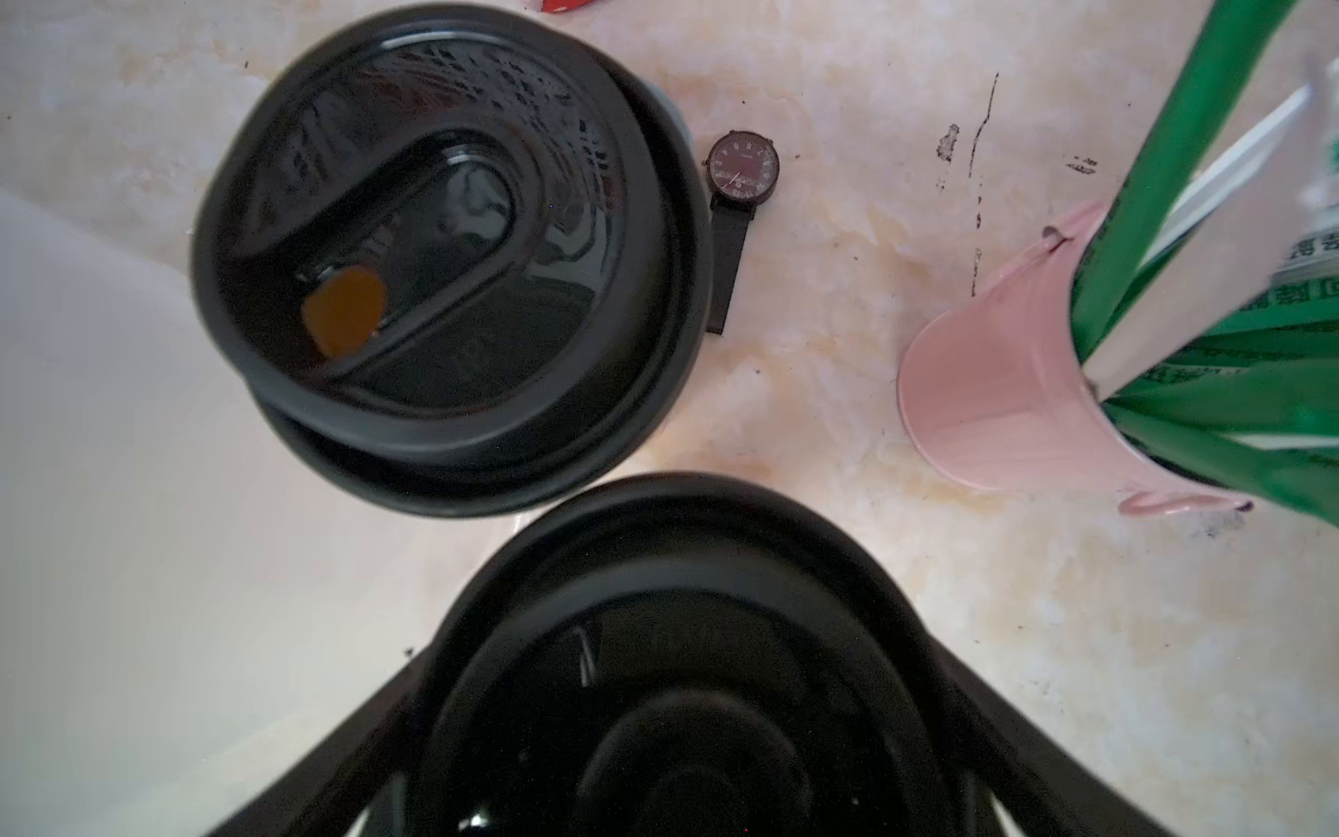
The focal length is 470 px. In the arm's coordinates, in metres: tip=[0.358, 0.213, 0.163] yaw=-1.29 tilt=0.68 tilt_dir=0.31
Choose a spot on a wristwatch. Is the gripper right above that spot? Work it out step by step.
Wristwatch: pixel (740, 180)
Spot straight below the gripper: (682, 583)
Offset right in the picture ≈ 0.032 m
Offset up in the picture ≈ 0.202 m
Picture right, in the arm's axes = (cos(yaw), sin(yaw)) = (cos(-1.29), sin(-1.29)) = (0.277, -0.961)
Picture up, in the arm's axes = (-sin(yaw), cos(yaw)) = (0.961, 0.277)
Move = offset right × picture right + offset up × picture up = 0.032 × (0.277, -0.961) + 0.202 × (0.961, 0.277) = (0.203, 0.025) m
Target = tip + move = (0.358, 0.213) + (0.203, 0.025) = (0.561, 0.238) m
Distance to move = √(0.203² + 0.025²) = 0.205 m
Lined up (within 0.02 m)? 0.205 ≥ 0.02, so no
